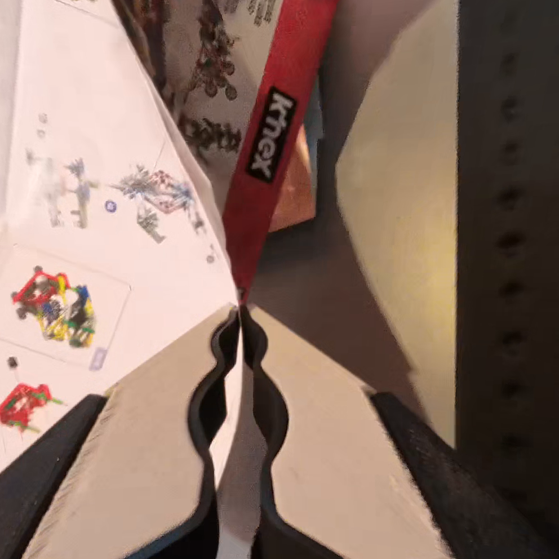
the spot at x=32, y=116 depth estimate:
0.217 m
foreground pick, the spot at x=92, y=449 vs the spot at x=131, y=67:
The spot at x=92, y=449
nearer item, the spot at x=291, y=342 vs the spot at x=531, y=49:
The spot at x=291, y=342
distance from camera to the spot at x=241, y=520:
0.253 m
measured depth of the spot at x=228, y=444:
0.152 m
